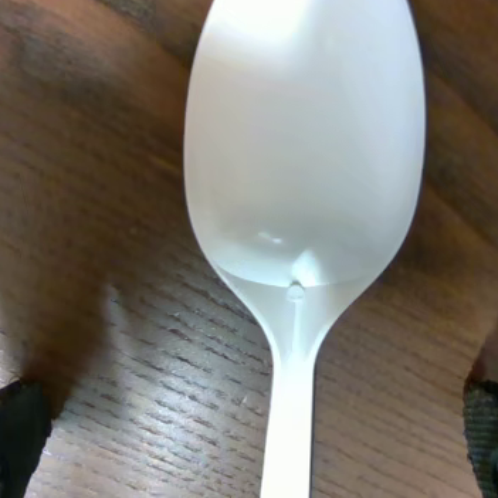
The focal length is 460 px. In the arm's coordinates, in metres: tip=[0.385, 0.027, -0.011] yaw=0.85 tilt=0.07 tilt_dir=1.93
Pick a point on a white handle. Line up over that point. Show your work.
White handle: at (290, 432)
Where the gripper would land: (247, 395)
Error right in the picture: about 0.009 m
Error up in the picture: about -0.009 m
Picture right, in the arm's axes = (cos(yaw), sin(yaw)) = (cos(0.85), sin(0.85)) = (0.660, 0.751)
Picture up, in the arm's axes = (-sin(yaw), cos(yaw)) = (-0.751, 0.660)
Move = error right * picture right + error up * picture up = 0.009 * (0.660, 0.751) + (-0.009) * (-0.751, 0.660) = (0.013, 0.001) m
Target = tip + move = (0.385, 0.027) + (0.013, 0.001) = (0.398, 0.028) m
Length of the move = sqrt(0.013^2 + 0.001^2) = 0.013 m
Lined up before the move (within 0.02 m)? 0.013 < 0.02, so yes
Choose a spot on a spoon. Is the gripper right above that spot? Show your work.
Spoon: at (305, 129)
Where the gripper would land: (247, 395)
Error right in the picture: about 0.009 m
Error up in the picture: about 0.057 m
Picture right, in the arm's axes = (cos(yaw), sin(yaw)) = (cos(0.85), sin(0.85)) = (0.660, 0.751)
Picture up, in the arm's axes = (-sin(yaw), cos(yaw)) = (-0.751, 0.660)
Move = error right * picture right + error up * picture up = 0.009 * (0.660, 0.751) + 0.057 * (-0.751, 0.660) = (-0.037, 0.044) m
Target = tip + move = (0.385, 0.027) + (-0.037, 0.044) = (0.348, 0.071) m
Length of the move = sqrt((-0.037)^2 + 0.044^2) = 0.057 m
Lined up (within 0.02 m)? 0.057 >= 0.02, so no
